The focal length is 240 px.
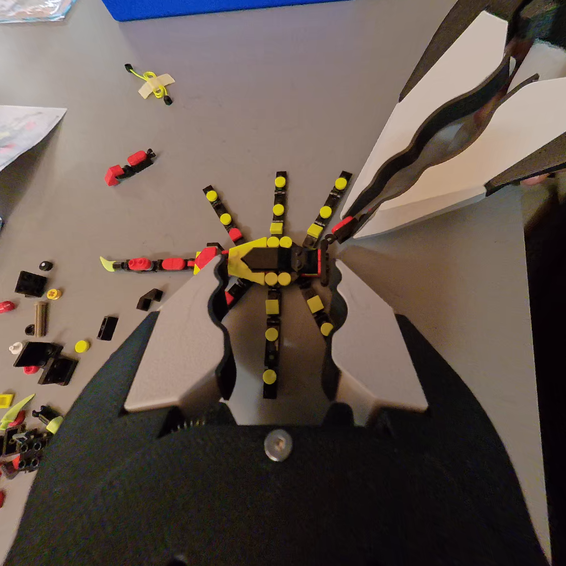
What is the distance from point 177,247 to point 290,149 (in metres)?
0.120

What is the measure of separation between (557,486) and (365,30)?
0.364 m

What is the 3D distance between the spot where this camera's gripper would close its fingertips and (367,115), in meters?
0.151

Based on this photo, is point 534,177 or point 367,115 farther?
point 367,115

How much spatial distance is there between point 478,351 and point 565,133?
0.357 feet

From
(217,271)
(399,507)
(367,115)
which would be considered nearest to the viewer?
(399,507)

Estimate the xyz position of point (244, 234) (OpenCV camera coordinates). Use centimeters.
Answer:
(-2.8, -3.6, 17.6)

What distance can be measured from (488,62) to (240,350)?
0.186 meters

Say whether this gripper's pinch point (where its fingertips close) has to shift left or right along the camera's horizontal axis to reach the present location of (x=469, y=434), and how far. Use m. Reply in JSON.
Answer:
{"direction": "right", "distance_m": 0.044}

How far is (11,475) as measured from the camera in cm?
13.9

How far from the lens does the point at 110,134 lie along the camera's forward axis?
21.8 centimetres

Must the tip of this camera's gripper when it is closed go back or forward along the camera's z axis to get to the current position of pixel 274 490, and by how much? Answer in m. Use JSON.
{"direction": "back", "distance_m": 0.109}

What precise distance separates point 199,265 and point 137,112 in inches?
7.36

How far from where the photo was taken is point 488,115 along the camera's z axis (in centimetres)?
10.1

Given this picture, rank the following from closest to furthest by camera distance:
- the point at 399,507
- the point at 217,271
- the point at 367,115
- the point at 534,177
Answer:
the point at 399,507 < the point at 217,271 < the point at 534,177 < the point at 367,115

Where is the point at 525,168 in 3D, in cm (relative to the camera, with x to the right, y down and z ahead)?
(9.7, -4.6, 9.5)

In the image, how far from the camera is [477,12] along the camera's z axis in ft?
0.335

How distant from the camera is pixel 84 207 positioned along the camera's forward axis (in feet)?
0.645

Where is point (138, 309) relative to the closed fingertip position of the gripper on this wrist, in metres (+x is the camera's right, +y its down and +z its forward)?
(-0.096, 0.032, 0.006)

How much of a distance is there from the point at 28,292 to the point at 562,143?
300 millimetres

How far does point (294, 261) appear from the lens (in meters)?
0.144

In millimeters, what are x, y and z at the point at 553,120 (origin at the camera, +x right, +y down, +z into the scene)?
(102, -61, 90)

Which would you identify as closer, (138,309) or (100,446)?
(100,446)

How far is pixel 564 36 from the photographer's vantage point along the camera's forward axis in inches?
3.73

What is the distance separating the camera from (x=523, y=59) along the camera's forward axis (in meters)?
0.112

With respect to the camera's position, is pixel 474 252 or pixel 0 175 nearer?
pixel 474 252

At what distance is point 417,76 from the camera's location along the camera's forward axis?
0.118 metres
